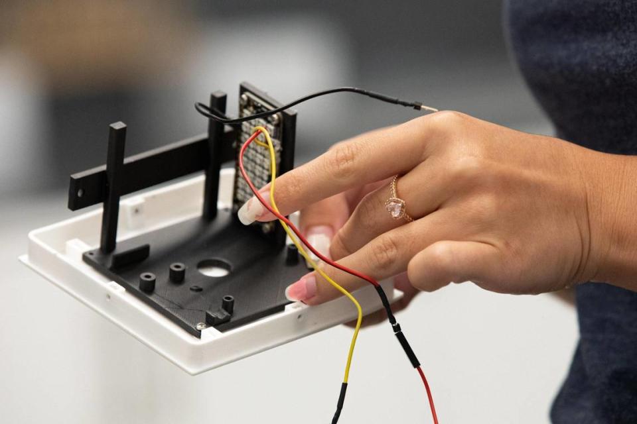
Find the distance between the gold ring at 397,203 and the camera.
~0.585m.
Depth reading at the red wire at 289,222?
~0.590m.
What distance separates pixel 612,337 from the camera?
~0.670m.
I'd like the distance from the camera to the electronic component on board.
~0.660m.
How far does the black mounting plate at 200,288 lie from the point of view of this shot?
~0.631m.
